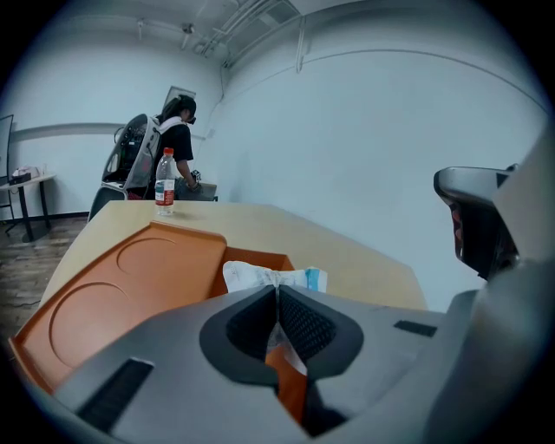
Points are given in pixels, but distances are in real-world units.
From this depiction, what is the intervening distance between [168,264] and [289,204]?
36.17 inches

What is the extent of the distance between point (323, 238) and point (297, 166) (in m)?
0.61

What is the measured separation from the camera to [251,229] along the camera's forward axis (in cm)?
48.0

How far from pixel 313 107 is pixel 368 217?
88.9cm

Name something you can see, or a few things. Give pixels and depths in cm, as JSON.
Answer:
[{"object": "open orange box", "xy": [261, 259], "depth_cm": 23.4}, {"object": "plastic bottle", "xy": [164, 183], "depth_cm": 34.3}]

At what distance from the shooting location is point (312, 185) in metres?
0.86

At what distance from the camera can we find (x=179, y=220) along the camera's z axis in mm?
380

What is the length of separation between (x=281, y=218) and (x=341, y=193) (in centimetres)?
39.0

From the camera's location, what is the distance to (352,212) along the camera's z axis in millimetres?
689

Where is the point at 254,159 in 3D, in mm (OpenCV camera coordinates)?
(-229, -627, 1253)

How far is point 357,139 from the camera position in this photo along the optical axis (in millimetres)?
636

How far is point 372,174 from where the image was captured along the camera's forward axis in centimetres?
60.6

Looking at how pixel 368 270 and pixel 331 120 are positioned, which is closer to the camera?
pixel 368 270

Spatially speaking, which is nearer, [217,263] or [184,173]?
[217,263]

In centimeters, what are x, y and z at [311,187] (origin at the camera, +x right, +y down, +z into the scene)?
(23.6, -23.1, 86.3)

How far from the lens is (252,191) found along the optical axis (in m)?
1.29

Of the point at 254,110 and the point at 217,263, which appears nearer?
the point at 217,263

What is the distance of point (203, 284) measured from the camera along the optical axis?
0.12 meters
